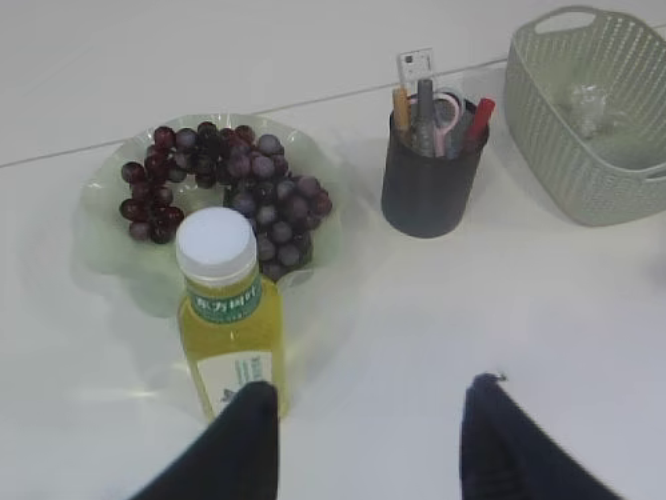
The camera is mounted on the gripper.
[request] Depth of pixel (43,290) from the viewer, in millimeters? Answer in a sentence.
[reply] In camera coordinates, pixel (43,290) has a depth of 553mm.
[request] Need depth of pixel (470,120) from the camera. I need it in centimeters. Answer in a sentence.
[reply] The camera is separated from pixel (470,120) by 55.3cm.
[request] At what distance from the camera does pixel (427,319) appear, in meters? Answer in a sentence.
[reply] Seen from the camera, pixel (427,319) lies at a depth of 0.543m.
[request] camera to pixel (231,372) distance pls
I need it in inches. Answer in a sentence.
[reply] The distance from the camera to pixel (231,372) is 15.6in.
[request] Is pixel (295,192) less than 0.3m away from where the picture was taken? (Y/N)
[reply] N
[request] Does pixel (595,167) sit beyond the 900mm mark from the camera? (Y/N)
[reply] N
